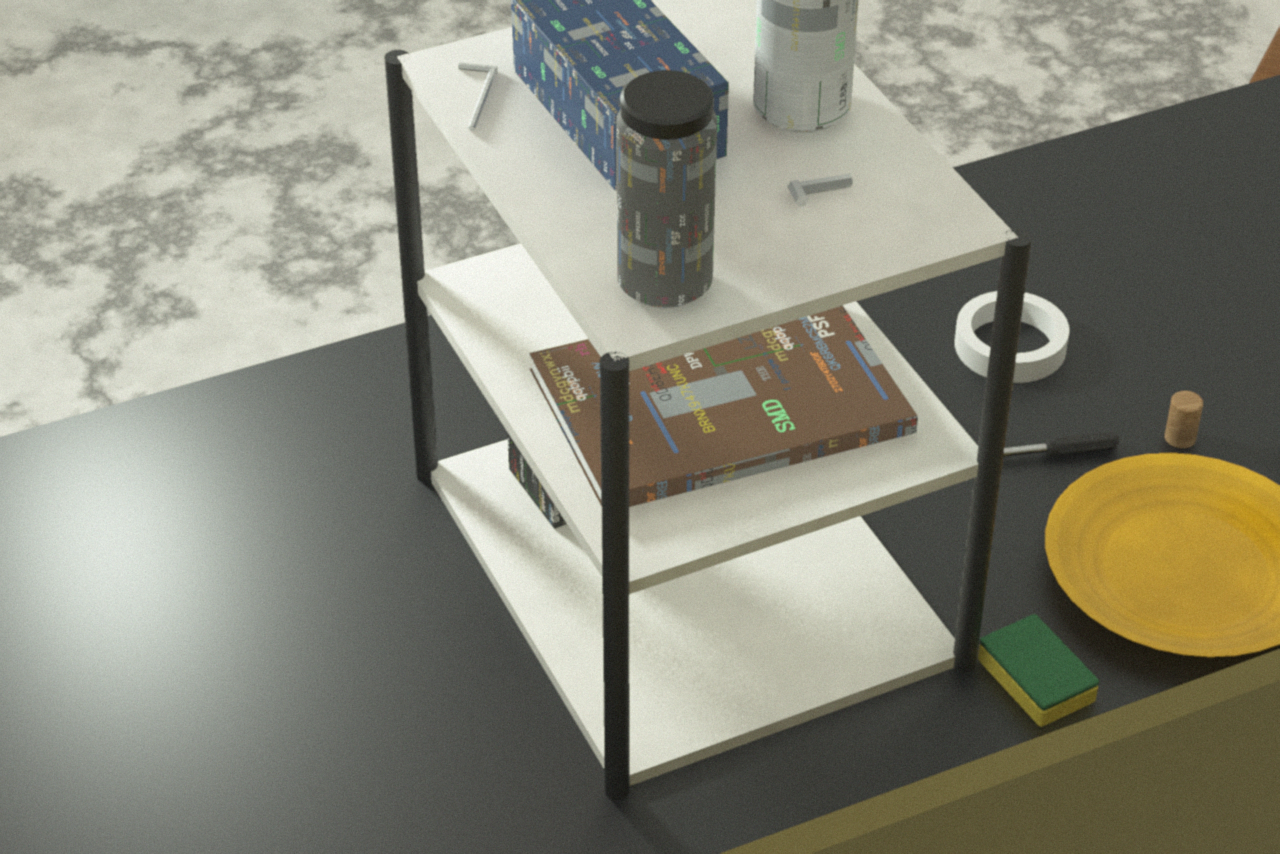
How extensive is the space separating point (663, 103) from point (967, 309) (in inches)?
31.01

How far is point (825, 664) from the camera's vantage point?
2047mm

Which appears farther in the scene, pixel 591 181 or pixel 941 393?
pixel 941 393

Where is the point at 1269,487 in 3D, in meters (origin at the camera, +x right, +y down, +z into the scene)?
(0.532, 0.051, 2.186)

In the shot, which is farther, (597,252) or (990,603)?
(990,603)

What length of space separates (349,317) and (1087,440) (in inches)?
69.65

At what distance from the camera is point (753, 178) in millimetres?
1826

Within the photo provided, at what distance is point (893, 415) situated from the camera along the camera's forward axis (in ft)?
6.325

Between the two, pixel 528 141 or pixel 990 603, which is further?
pixel 990 603

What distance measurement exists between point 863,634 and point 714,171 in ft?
1.771

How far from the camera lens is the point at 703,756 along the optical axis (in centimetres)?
199.0

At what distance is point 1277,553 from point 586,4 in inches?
29.67

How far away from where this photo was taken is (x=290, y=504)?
86.62 inches

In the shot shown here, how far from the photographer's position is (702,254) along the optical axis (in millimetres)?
1695

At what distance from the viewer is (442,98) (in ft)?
6.225

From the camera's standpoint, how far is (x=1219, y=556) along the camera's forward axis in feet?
7.054

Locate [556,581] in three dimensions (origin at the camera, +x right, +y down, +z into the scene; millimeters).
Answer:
(-68, 126, 2115)
